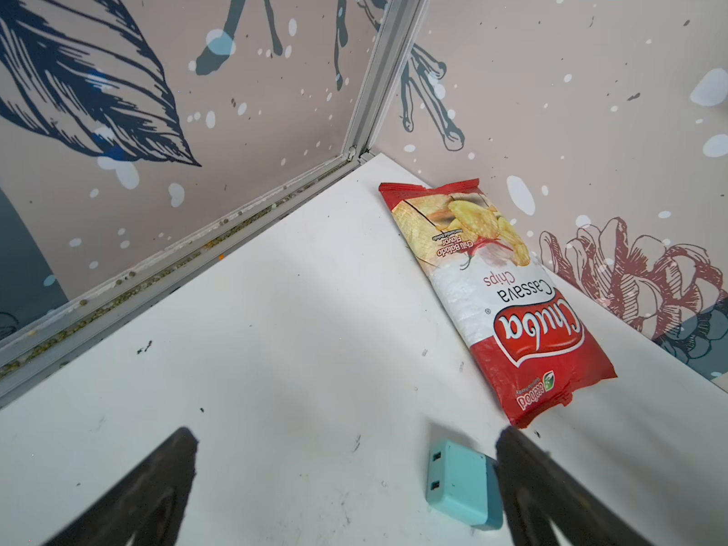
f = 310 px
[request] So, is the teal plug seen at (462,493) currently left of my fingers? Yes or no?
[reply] no
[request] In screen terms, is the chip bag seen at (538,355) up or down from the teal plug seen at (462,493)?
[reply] up
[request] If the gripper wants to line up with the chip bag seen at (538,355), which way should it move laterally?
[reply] right
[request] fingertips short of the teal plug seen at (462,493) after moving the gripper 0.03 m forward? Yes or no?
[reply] yes
